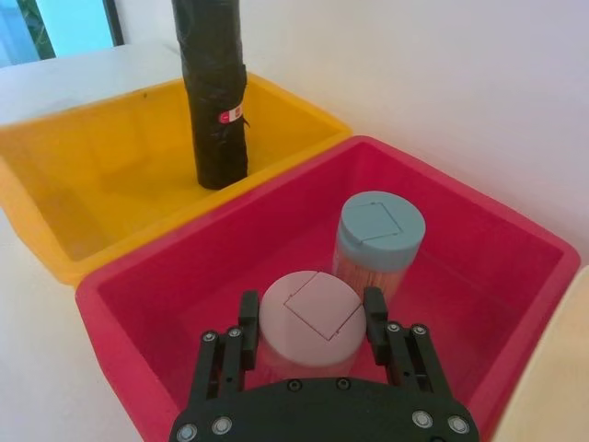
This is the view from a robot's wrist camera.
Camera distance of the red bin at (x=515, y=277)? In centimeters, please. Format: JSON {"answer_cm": 25.1}
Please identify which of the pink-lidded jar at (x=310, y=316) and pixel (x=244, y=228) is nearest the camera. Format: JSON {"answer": "pink-lidded jar at (x=310, y=316)"}
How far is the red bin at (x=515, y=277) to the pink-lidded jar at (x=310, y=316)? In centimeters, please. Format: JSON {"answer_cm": 17.2}
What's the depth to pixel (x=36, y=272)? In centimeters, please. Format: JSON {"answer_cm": 27.0}
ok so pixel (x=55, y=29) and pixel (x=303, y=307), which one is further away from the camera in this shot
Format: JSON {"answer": "pixel (x=55, y=29)"}
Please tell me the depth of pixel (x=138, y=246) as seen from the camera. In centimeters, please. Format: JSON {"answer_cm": 20.3}
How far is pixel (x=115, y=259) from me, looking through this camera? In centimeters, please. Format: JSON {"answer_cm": 19.5}
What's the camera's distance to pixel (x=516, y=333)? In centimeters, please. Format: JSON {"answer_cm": 17.8}
